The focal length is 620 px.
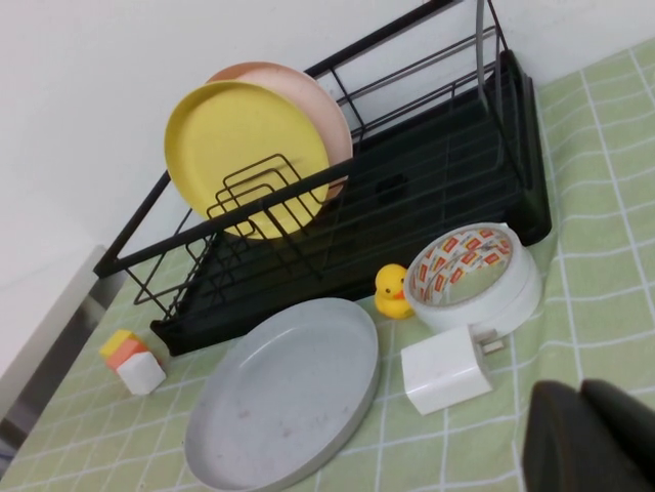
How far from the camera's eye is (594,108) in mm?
593

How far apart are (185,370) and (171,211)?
14.21 inches

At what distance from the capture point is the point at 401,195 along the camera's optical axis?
0.635 meters

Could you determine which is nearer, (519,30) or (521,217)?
(521,217)

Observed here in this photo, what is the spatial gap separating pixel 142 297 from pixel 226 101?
30.9cm

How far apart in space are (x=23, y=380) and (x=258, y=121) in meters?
0.479

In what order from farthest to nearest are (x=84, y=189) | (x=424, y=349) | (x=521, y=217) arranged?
(x=84, y=189) → (x=521, y=217) → (x=424, y=349)

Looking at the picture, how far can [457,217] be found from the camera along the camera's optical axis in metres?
0.525

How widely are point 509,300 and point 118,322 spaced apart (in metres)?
0.559

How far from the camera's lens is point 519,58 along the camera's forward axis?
2.255ft

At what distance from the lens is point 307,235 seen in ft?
2.220

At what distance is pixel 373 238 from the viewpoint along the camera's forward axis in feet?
1.960

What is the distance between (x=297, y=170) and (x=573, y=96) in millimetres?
291

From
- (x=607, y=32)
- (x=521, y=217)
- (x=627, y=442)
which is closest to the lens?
(x=627, y=442)

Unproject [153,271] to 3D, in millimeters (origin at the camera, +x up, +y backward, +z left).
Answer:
(-16, -871, 241)

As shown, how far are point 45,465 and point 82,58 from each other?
49.6 centimetres

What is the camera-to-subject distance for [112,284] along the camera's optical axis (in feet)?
3.353

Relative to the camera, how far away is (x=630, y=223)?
457 millimetres

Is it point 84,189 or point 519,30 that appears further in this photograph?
point 84,189

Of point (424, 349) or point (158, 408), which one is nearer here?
point (424, 349)

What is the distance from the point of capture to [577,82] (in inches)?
25.50

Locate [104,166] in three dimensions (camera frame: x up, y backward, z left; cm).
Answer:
(13.5, -90.6, 32.0)

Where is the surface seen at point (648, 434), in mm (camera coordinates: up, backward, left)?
(-26, -93, -48)
